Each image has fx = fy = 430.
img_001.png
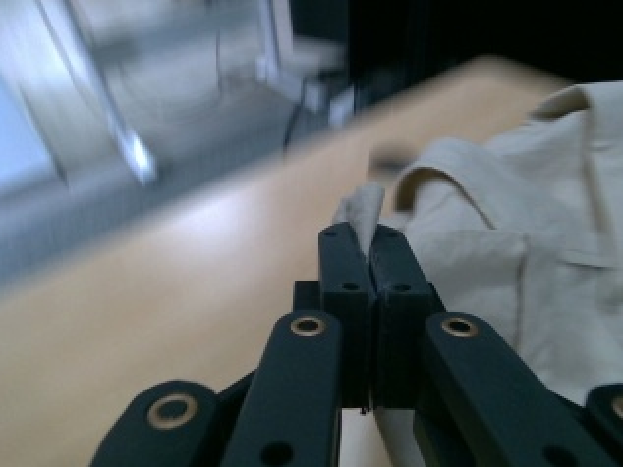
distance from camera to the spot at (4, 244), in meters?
~1.40 metres
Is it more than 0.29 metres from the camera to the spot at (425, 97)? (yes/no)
yes
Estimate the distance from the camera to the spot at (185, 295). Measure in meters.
~0.33 metres
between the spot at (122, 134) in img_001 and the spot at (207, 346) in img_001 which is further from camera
the spot at (122, 134) in img_001
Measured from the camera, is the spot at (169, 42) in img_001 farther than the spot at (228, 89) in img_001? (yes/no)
no
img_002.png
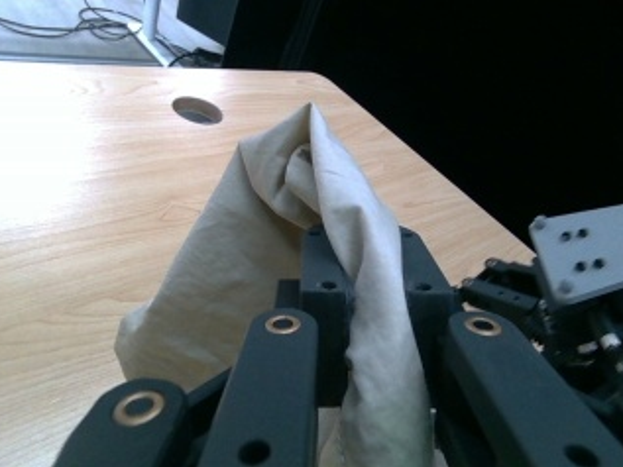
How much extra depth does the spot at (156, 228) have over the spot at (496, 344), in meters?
~0.23 metres
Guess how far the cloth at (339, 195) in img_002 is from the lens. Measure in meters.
~0.10 metres
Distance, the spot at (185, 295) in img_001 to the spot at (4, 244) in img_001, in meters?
~1.40 metres
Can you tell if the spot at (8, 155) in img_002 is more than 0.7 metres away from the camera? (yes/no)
no
